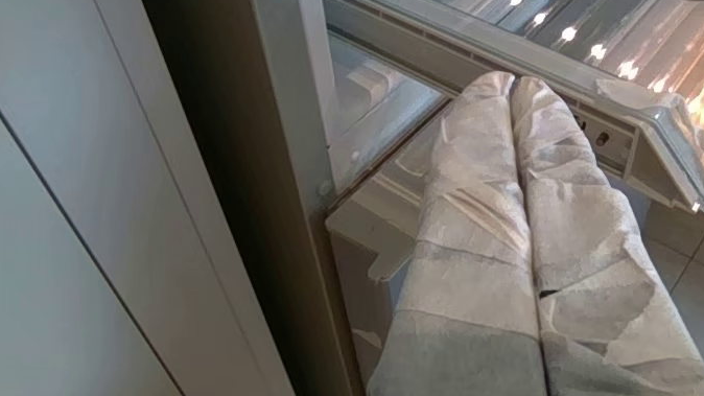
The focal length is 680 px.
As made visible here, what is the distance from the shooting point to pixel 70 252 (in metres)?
0.333

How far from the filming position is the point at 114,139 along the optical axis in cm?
31.7

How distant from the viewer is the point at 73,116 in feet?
0.968

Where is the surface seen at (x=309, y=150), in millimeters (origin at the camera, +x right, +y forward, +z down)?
(-24, 399, -28)

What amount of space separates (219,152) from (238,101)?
56mm

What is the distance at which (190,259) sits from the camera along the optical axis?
1.321 ft

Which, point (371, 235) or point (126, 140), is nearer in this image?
point (126, 140)

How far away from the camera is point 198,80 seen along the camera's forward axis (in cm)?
37.5

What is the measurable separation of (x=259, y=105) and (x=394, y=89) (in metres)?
0.110

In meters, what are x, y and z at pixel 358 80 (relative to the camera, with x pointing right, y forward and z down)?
(0.003, 0.424, -0.073)

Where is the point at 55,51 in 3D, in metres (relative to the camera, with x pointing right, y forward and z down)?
(-0.112, 0.274, -0.056)

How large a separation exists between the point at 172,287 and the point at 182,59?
12.7 cm

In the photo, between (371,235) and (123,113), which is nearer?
(123,113)

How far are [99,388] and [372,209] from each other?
175 mm

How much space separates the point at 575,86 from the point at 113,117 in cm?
20.7

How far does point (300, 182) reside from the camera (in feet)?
1.328

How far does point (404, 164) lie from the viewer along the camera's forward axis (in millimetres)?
452

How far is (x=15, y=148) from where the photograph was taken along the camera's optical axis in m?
0.285

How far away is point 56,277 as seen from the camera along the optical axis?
33.5 centimetres

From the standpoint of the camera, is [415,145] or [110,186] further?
[415,145]

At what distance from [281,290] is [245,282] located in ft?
0.204
